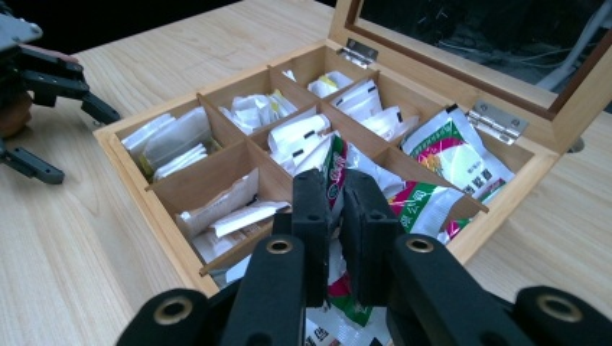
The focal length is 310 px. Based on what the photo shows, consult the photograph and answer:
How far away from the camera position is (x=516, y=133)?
0.722ft

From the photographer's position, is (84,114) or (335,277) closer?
(335,277)

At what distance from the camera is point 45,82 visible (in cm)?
29.5

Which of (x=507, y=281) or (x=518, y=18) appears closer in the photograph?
(x=507, y=281)

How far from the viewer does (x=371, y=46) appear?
289mm

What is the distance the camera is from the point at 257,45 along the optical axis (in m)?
0.470

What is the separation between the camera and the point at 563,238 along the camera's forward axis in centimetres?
24.7

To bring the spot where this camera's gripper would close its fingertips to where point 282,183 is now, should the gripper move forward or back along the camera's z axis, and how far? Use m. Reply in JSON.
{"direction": "forward", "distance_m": 0.090}

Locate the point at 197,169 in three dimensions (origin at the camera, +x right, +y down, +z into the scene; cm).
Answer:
(-7.0, -0.2, 20.3)

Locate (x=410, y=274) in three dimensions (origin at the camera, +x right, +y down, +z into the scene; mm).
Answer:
(21, 20, 61)

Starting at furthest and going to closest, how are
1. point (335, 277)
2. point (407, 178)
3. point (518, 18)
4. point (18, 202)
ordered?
point (518, 18), point (18, 202), point (407, 178), point (335, 277)

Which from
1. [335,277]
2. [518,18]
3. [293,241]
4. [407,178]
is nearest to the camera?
[293,241]

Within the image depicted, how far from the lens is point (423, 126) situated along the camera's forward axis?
0.223 metres

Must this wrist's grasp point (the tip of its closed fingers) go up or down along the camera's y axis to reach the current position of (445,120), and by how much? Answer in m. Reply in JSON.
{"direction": "up", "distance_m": 0.046}

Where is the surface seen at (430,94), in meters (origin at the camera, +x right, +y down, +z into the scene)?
(0.101, -0.063, 0.252)

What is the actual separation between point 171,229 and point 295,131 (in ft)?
0.358

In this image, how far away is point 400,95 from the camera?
0.269 m

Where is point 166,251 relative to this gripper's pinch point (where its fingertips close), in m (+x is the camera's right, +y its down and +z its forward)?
(-0.080, 0.034, 0.049)

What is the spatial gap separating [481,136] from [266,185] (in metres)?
0.161

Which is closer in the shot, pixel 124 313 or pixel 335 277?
pixel 335 277

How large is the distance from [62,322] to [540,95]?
0.359 meters

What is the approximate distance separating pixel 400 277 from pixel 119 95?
0.421 meters

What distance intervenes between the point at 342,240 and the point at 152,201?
0.439ft

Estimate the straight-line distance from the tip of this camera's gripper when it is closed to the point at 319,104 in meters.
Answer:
0.147

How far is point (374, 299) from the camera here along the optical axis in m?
0.079

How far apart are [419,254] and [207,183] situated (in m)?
0.173

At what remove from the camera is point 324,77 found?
321 millimetres
